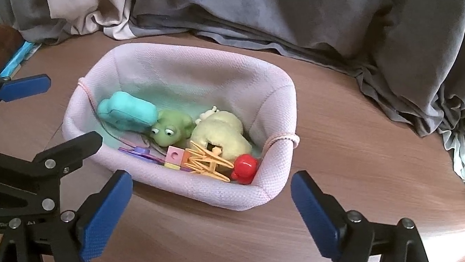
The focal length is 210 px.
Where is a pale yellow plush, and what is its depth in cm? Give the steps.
Position in the image: (220, 130)
Edge pixels: (201, 121), (251, 149)
Size in the image = √((251 − 201)² + (149 − 121)²) = 57 px
Physical size ≈ 5.7 cm
Depth = focal length × physical size / size in the image = 210 × 5.7 / 57 = 21.0 cm
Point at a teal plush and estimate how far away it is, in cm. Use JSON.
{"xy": [128, 112], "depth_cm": 21.2}
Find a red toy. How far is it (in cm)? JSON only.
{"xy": [245, 166], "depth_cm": 17.4}
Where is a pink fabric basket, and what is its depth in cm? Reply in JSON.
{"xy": [245, 86], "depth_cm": 23.4}
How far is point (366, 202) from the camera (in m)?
0.222
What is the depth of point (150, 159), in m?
0.230
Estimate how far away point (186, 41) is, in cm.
45.0
